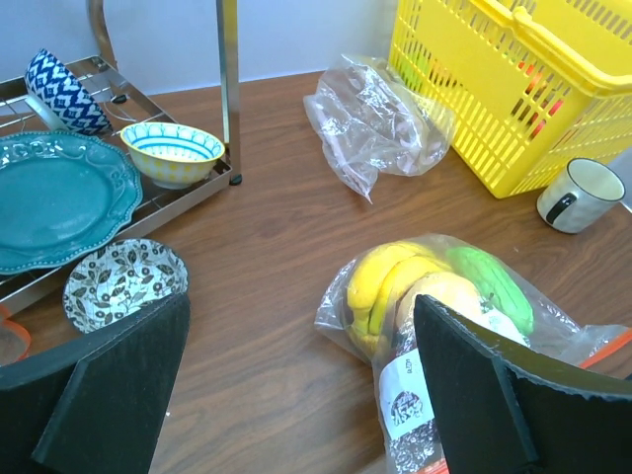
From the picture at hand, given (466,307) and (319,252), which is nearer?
(466,307)

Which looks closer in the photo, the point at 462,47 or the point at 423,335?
the point at 423,335

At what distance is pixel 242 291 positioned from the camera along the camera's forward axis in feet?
1.503

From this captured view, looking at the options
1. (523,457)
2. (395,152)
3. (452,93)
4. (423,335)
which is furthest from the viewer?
(452,93)

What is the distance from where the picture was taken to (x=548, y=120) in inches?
19.20

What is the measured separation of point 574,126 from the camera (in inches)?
18.98

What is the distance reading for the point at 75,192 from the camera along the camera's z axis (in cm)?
44.0

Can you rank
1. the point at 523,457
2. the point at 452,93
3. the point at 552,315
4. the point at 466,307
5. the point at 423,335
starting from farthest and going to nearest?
the point at 452,93 > the point at 552,315 > the point at 466,307 > the point at 423,335 > the point at 523,457

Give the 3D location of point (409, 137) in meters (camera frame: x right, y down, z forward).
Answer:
(0.137, -0.161, 0.604)

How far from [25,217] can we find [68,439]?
0.431 m

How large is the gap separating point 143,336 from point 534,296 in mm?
379

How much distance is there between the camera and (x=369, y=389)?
41.5cm

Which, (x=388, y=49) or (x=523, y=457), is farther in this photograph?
(x=388, y=49)

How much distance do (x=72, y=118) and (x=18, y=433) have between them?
0.497 meters

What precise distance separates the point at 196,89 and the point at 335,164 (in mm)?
295

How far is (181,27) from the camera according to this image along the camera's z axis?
0.584 meters

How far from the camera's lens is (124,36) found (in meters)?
0.558

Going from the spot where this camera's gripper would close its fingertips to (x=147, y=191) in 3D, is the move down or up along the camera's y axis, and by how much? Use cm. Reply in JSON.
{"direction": "up", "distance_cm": 8.6}

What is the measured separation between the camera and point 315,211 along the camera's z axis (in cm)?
54.9

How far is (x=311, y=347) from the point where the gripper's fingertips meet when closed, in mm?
300

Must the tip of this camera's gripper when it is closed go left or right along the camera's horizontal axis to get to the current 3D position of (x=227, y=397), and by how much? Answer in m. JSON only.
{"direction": "left", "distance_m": 0.088}

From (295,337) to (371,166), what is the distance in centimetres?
26.8

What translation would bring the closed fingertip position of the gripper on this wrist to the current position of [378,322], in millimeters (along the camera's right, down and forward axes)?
(64, 57, 234)

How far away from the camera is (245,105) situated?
661 mm

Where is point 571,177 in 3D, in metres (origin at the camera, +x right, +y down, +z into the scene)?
(0.362, -0.091, 0.554)

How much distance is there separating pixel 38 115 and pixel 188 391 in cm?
37.8

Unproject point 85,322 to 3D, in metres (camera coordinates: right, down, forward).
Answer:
(-0.230, 0.080, 0.370)
